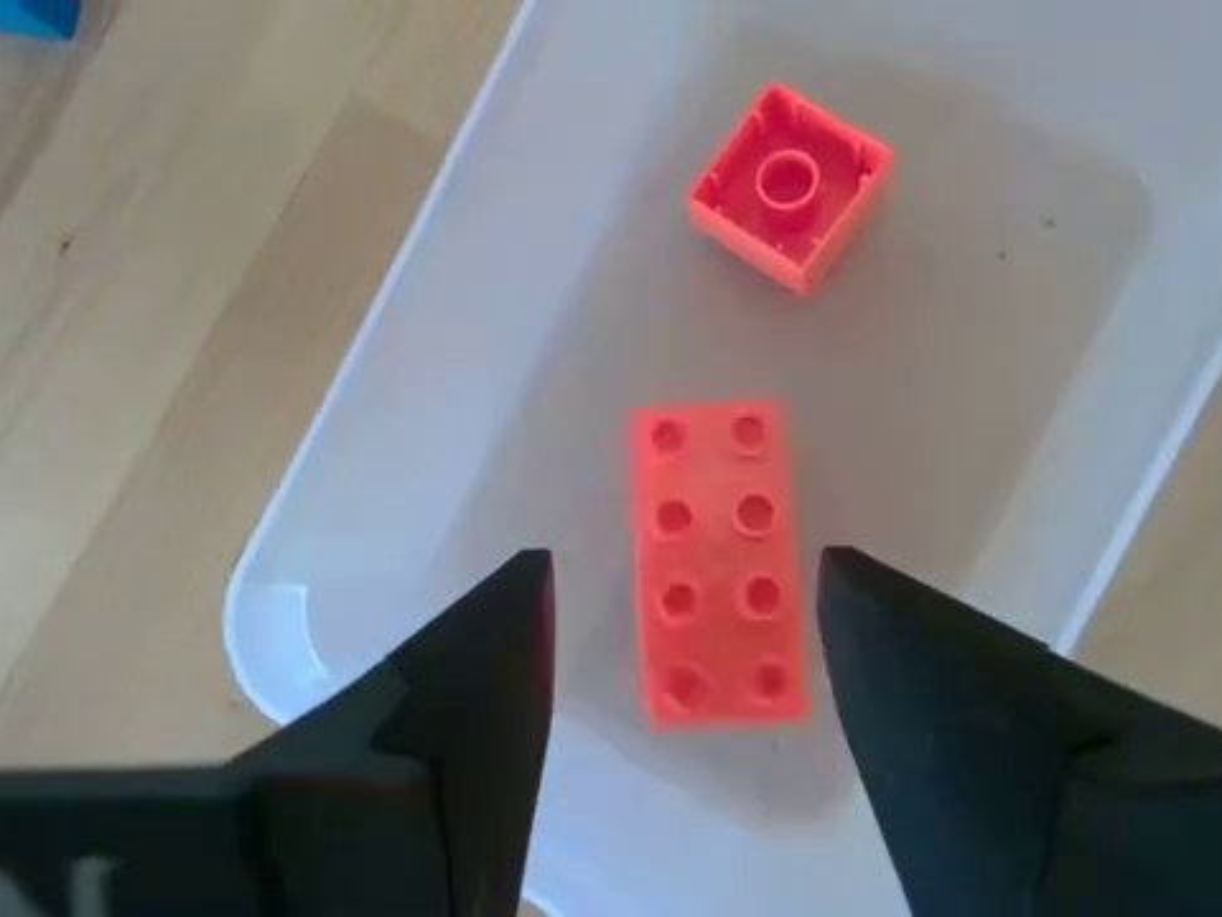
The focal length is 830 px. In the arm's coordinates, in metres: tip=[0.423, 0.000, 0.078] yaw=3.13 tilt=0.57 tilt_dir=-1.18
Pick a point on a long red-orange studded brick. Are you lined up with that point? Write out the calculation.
Long red-orange studded brick: pixel (714, 566)
Where the gripper would land: (736, 597)
Error right in the image ≈ -0.004 m
Error up in the image ≈ 0.006 m
Image right, in the arm's axes = (cos(yaw), sin(yaw)) = (cos(3.13), sin(3.13)) = (-1.000, 0.012)
Image up, in the arm's axes = (-sin(yaw), cos(yaw)) = (-0.012, -1.000)
Move = error right * image right + error up * image up = -0.004 * (-1.000, 0.012) + 0.006 * (-0.012, -1.000) = (0.004, -0.006) m
Goal = tip + move = (0.423, 0.000) + (0.004, -0.006) = (0.427, -0.006) m
Length of the move = sqrt(0.004^2 + (-0.006)^2) = 0.007 m
Lined up (within 0.02 m)? 0.007 < 0.02, so yes
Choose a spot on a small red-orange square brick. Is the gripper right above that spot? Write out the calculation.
Small red-orange square brick: pixel (790, 187)
Where the gripper would land: (736, 597)
Error right in the image ≈ 0.014 m
Error up in the image ≈ 0.089 m
Image right, in the arm's axes = (cos(yaw), sin(yaw)) = (cos(3.13), sin(3.13)) = (-1.000, 0.012)
Image up, in the arm's axes = (-sin(yaw), cos(yaw)) = (-0.012, -1.000)
Move = error right * image right + error up * image up = 0.014 * (-1.000, 0.012) + 0.089 * (-0.012, -1.000) = (-0.015, -0.089) m
Goal = tip + move = (0.423, 0.000) + (-0.015, -0.089) = (0.408, -0.089) m
Length of the move = sqrt((-0.015)^2 + (-0.089)^2) = 0.090 m
Lined up (within 0.02 m)? 0.090 >= 0.02, so no
